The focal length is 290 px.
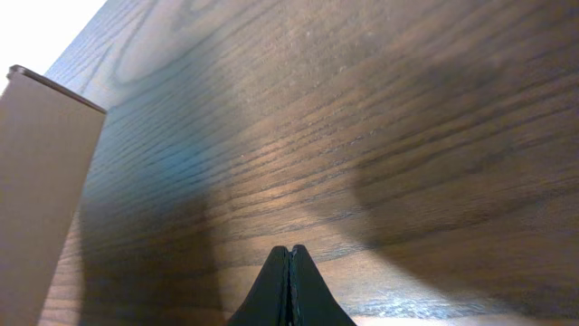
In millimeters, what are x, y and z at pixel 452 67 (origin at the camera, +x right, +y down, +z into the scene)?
(68, -38, 119)

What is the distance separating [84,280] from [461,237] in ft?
0.988

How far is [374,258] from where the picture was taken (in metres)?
0.126

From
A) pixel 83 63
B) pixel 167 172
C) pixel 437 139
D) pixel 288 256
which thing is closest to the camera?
pixel 288 256

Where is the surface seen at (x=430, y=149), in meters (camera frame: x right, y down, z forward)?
(0.059, -0.005, 0.119)

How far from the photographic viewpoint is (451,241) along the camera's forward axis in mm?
111

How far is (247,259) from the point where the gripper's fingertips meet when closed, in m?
0.075

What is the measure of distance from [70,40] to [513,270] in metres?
0.465

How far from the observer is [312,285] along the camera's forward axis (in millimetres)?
69

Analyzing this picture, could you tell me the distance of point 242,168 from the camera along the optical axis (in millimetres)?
175

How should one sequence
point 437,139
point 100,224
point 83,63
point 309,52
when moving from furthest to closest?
point 83,63, point 100,224, point 309,52, point 437,139

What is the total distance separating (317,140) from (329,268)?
0.062m

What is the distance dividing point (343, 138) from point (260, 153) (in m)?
0.051

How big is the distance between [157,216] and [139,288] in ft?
0.181

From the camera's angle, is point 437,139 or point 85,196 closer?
point 437,139

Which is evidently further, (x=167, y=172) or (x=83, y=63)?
(x=83, y=63)

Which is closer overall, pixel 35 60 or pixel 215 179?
pixel 215 179

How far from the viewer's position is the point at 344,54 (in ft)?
0.482

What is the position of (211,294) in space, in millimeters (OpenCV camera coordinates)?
(-46, 80, 176)

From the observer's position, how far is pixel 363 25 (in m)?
0.143

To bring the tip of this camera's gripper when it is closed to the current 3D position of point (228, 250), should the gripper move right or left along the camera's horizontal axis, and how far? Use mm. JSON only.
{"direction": "left", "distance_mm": 34}

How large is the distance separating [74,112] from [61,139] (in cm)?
1.4

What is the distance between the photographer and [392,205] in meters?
0.125

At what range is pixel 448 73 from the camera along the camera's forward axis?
0.392 ft

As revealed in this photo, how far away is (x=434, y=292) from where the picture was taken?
4.42 inches

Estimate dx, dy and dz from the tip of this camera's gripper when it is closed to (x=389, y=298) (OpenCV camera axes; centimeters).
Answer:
(4.3, 2.2, 2.6)

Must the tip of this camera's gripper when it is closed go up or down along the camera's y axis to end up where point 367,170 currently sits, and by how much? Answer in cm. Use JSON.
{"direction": "up", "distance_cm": 3.1}
